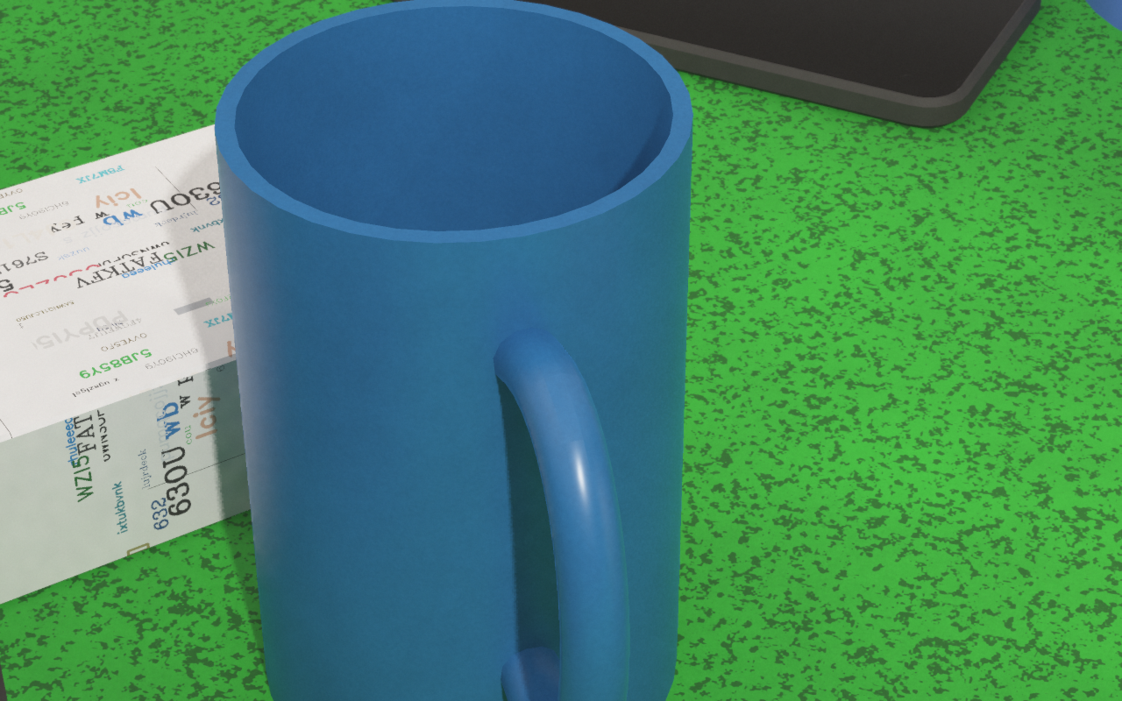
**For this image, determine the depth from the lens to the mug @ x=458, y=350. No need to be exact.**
That's 38cm.

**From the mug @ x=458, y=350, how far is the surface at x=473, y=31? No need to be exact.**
Around 7cm, point to point.

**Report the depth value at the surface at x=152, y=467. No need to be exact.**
The depth is 47cm.

